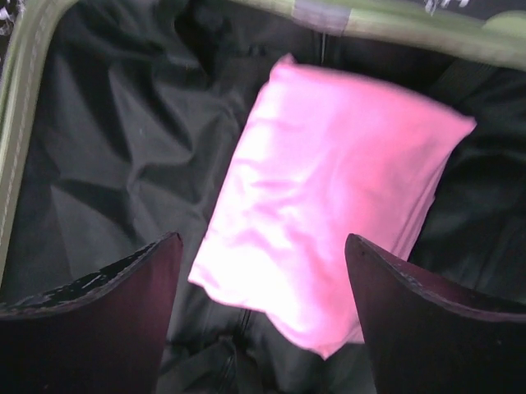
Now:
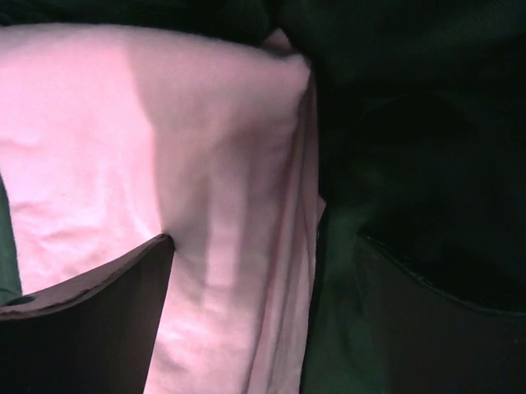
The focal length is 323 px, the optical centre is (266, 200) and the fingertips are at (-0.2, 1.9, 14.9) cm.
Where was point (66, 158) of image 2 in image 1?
[311, 138]
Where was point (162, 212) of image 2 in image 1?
[359, 178]
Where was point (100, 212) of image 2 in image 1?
[308, 173]
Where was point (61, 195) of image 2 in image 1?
[284, 159]
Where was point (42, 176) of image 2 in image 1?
[285, 144]
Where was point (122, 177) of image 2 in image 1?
[339, 155]
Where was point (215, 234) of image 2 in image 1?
[385, 196]
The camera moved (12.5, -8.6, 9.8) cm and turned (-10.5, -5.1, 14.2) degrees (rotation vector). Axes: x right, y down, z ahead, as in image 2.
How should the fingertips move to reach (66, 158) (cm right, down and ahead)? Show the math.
Match in image 1: (311, 138)
Lens distortion: small
Corrected for the turn = (311, 138) rotated by (10.5, 5.1, -14.2) degrees = (318, 59)
Shift in x = 318 − 66 = 252 px
Pixels from centre = 318 − 266 = 52 px
Depth = (focal length × move right − pixels from centre × move ahead) / shift = (323 × 12.5 − 52 × 9.8) / 252 = (4037.5 − 509.6) / 252 = 3527.9 / 252 = 14.0 cm
Right of the camera = (x − centre x) × depth / focal length = (66 − 266) × 14.0 / 323 = -8.7 cm
Down from the camera = (y − centre y) × depth / focal length = (158 − 200) × 14.0 / 323 = -1.8 cm
Offset = (right, down, depth) − fingertips = (-8.7, -1.8, 14.0) − (-0.2, 1.9, 14.9) = (-8.5, -3.7, -0.9) cm
Between the fingers? no
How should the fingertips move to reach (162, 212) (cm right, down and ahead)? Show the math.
Match in image 1: (359, 178)
Lens distortion: small
Corrected for the turn = (359, 178) rotated by (10.5, 5.1, -14.2) degrees = (378, 88)
Shift in x = 378 − 162 = 216 px
Pixels from centre = 378 − 266 = 112 px
Depth = (focal length × move right − pixels from centre × move ahead) / shift = (323 × 12.5 − 112 × 9.8) / 216 = (4037.5 − 1097.6) / 216 = 2939.9 / 216 = 13.6 cm
Right of the camera = (x − centre x) × depth / focal length = (162 − 266) × 13.6 / 323 = -4.4 cm
Down from the camera = (y − centre y) × depth / focal length = (212 − 200) × 13.6 / 323 = 0.5 cm
Offset = (right, down, depth) − fingertips = (-4.4, 0.5, 13.6) − (-0.2, 1.9, 14.9) = (-4.2, -1.4, -1.3) cm
Between the fingers? no
